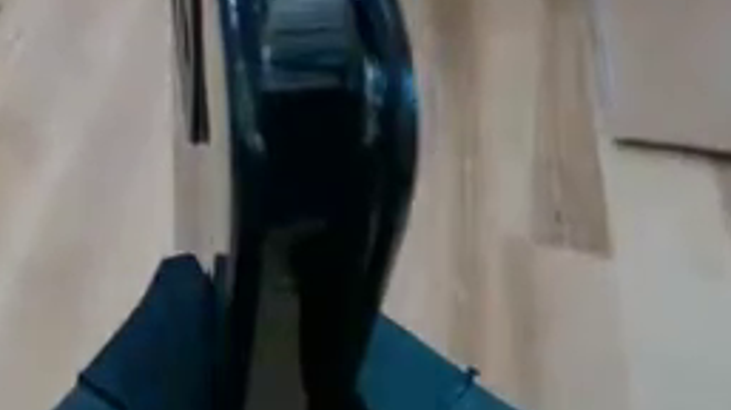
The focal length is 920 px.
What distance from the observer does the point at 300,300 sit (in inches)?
2.76

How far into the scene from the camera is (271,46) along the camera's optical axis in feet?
0.212

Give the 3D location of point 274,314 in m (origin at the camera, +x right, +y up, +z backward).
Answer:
(-0.007, -0.008, -0.071)

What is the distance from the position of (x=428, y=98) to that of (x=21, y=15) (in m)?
0.204

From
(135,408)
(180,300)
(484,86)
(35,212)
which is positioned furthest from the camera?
(484,86)

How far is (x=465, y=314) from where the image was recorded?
13.72 inches

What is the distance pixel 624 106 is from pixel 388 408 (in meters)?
0.382

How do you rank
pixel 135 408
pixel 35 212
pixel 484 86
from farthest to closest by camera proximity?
1. pixel 484 86
2. pixel 35 212
3. pixel 135 408

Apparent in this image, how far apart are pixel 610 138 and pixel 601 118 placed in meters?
0.013

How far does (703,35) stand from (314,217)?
44.6cm

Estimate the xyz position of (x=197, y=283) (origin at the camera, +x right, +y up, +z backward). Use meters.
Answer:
(-0.018, -0.008, -0.096)

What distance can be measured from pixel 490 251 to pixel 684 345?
0.235 feet

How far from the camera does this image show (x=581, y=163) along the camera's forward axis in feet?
1.350

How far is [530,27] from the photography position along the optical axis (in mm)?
474

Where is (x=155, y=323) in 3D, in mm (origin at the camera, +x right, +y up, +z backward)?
(-20, -11, -86)

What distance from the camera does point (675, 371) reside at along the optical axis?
34.6 cm

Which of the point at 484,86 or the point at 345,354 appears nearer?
the point at 345,354

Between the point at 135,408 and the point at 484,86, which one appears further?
the point at 484,86

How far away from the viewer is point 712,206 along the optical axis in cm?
40.4

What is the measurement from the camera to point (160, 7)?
0.453 metres

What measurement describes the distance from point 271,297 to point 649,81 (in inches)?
15.95

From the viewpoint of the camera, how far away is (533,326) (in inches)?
13.78

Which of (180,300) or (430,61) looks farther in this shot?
(430,61)
